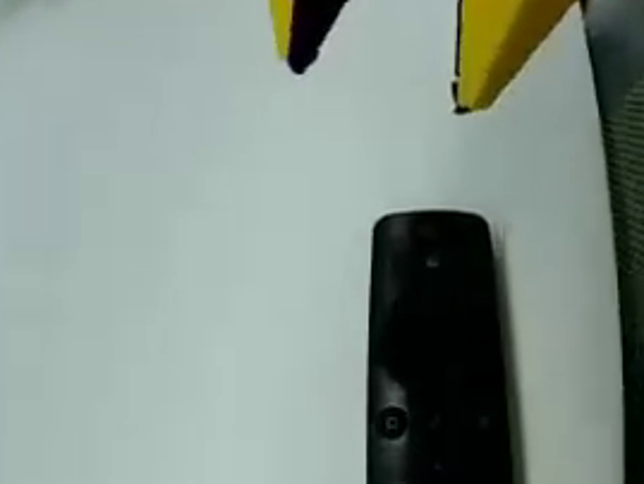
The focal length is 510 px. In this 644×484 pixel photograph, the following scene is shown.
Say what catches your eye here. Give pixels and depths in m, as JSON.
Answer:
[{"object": "white table", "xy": [68, 329], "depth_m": 0.195}]

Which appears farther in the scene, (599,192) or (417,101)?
(417,101)

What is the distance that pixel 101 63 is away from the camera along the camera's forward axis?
314 millimetres

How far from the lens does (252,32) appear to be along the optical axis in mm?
285

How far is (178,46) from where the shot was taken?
297mm

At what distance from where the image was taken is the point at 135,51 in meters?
0.310

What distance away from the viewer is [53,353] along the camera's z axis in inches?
7.52

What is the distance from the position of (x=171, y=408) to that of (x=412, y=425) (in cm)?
9.0

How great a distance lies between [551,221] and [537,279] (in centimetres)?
2.5

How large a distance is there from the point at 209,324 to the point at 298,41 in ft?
0.338

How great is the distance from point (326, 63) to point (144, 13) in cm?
18.9

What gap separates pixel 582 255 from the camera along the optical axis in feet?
0.523

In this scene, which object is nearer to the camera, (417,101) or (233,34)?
(417,101)

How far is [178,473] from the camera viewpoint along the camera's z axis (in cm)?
15.2

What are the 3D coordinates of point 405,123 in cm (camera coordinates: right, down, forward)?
(3.5, -5.1, 21.2)

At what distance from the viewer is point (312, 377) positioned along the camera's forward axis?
0.160 metres

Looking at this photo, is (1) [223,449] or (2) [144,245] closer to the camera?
(1) [223,449]

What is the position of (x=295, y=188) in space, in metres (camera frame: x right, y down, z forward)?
(-0.011, -0.022, 0.206)
